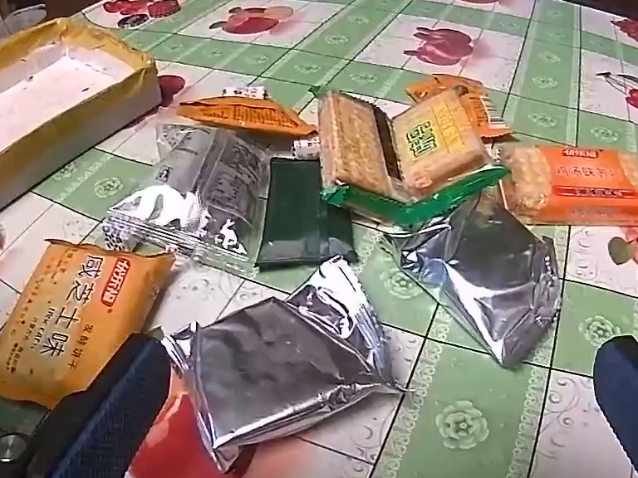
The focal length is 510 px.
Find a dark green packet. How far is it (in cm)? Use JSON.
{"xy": [303, 227], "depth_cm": 26.7}
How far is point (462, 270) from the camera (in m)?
0.23
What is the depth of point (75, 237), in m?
0.26
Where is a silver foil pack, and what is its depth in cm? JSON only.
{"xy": [271, 370], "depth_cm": 18.5}
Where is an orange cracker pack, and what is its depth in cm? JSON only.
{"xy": [557, 186], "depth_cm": 28.7}
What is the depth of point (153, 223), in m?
0.24
